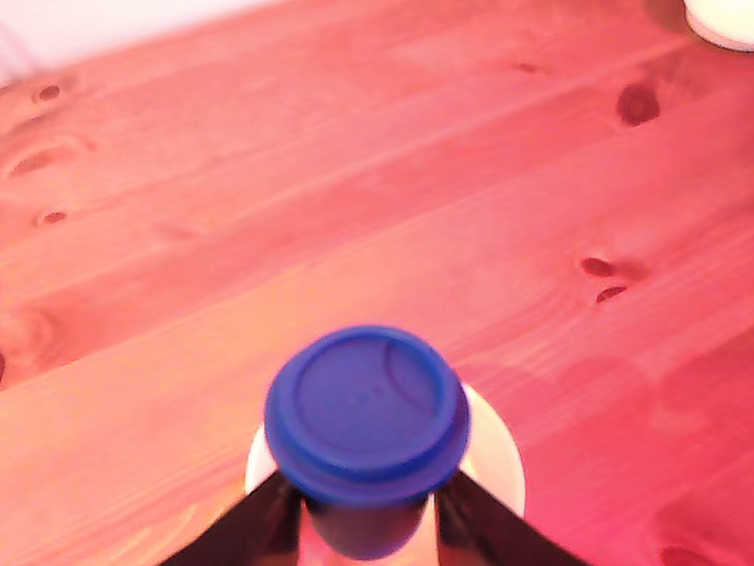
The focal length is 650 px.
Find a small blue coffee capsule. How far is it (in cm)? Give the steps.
Location: (367, 419)
Opposite edges: (292, 484), (458, 383)
Size in the image = √((458 - 292)² + (484 - 383)²) = 194 px
Actual size ≈ 2.9 cm
Depth = focal length · actual size / size in the image = 650 · 2.9 / 194 = 9.7 cm
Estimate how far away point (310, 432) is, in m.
0.095
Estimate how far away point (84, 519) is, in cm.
26.3
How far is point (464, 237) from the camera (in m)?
0.344
